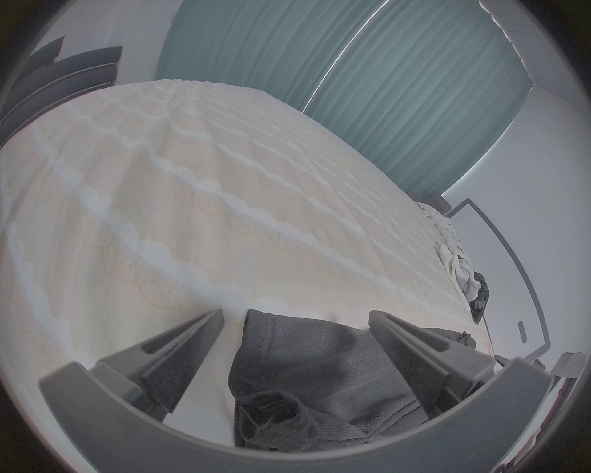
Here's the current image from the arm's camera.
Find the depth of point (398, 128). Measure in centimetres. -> 109.1 centimetres
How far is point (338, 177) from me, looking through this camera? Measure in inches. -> 13.2 inches
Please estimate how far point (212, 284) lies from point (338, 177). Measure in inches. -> 12.8 inches
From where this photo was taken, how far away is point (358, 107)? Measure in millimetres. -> 1041 millimetres
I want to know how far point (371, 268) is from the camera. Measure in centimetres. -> 19.4 centimetres
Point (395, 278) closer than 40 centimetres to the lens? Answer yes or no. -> yes
